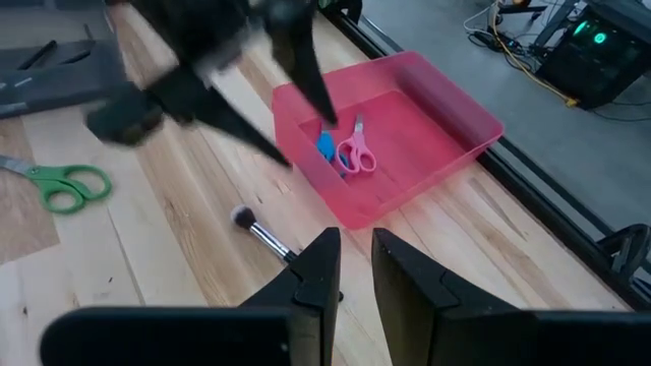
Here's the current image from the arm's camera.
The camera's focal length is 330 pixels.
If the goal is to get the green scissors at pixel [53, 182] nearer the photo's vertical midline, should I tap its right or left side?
left
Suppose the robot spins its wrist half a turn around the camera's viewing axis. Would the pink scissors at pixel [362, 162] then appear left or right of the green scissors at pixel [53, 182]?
left
